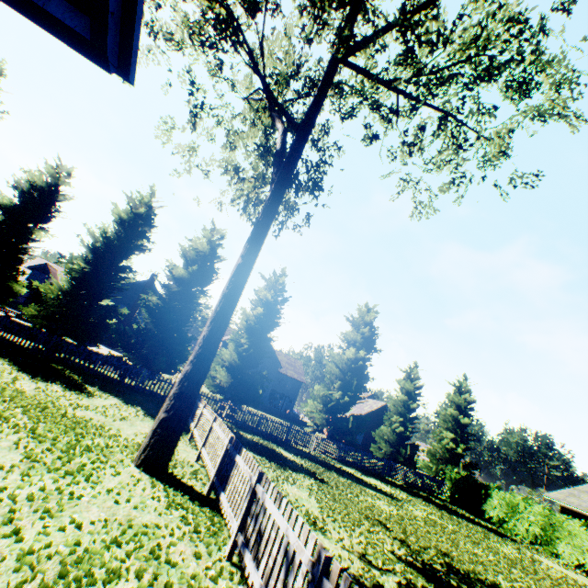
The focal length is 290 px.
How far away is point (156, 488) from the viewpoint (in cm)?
659

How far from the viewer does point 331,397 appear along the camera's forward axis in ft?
81.8

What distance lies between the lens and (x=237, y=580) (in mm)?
4715

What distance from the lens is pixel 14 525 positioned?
391 centimetres

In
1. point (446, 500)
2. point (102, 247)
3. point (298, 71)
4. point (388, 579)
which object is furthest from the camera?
point (446, 500)

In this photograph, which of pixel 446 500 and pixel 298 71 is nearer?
pixel 298 71

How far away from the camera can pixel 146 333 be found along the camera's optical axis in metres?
18.0

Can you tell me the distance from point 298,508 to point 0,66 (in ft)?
92.3

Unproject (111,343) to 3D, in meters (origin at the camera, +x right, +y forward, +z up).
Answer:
(-25.82, 41.62, -6.96)

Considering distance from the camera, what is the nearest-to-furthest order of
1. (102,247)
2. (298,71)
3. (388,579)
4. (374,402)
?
(388,579), (298,71), (102,247), (374,402)

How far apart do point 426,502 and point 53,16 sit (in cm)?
2690

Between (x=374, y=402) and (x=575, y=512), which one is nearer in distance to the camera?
(x=575, y=512)

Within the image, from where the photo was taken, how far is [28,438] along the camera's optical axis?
20.7 feet

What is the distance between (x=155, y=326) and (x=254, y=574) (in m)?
17.4

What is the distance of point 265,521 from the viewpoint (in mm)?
4773

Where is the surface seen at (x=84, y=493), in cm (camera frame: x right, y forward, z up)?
(-374, 526, -357)

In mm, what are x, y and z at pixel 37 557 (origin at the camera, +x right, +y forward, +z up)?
(-3144, 3600, -3223)

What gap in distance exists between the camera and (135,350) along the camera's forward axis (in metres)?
18.7

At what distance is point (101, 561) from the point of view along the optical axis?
3.92 meters

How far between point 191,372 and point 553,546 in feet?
90.6

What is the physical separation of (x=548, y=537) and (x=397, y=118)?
92.4 ft

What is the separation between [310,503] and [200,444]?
4277 mm

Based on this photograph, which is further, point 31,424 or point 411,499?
point 411,499
